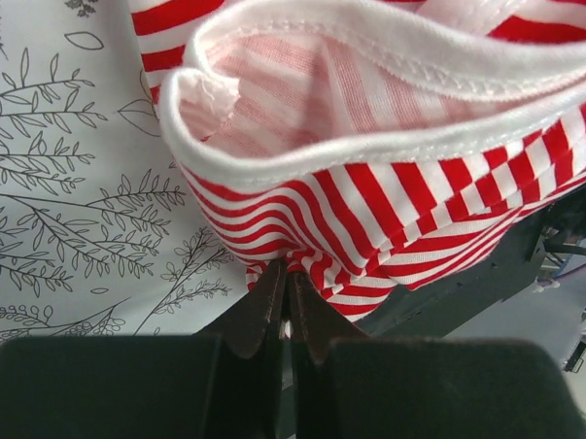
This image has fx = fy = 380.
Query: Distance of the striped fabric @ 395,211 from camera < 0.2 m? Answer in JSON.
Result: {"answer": true}
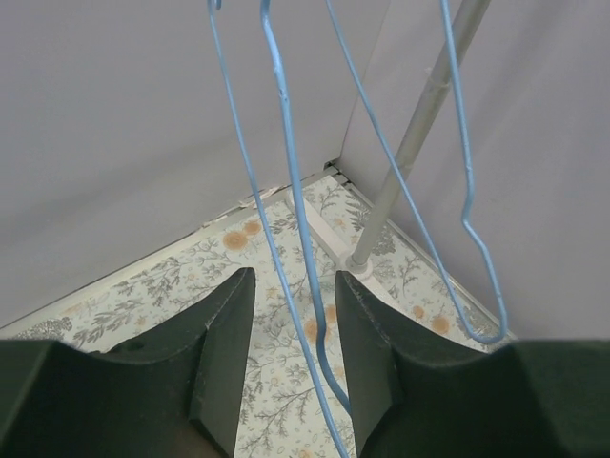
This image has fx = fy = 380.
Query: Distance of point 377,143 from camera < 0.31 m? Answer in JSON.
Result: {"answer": false}
